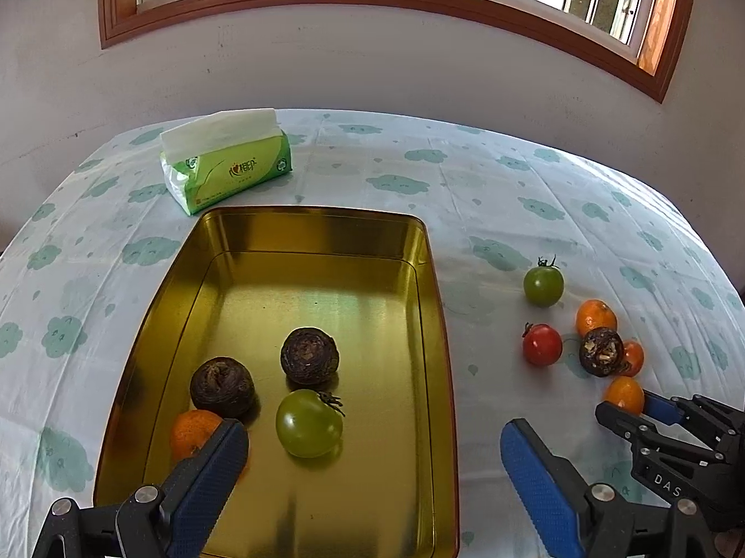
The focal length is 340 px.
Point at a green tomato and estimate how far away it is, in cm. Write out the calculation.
Position in the image: (309, 423)
Opposite edges: (275, 424), (343, 424)
Span in pixels = 343 - 275 = 68 px
True span ≈ 3.6 cm
Distance = focal length · true span / span in pixels = 340 · 3.6 / 68 = 18.0 cm
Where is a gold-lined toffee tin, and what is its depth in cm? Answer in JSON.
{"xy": [432, 296], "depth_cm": 21.2}
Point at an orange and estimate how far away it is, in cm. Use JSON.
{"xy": [191, 434], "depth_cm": 15.0}
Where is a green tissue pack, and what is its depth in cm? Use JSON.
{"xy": [227, 169], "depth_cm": 29.9}
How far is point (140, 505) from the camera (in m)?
0.060
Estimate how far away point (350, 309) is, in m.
0.252
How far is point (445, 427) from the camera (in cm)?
17.0
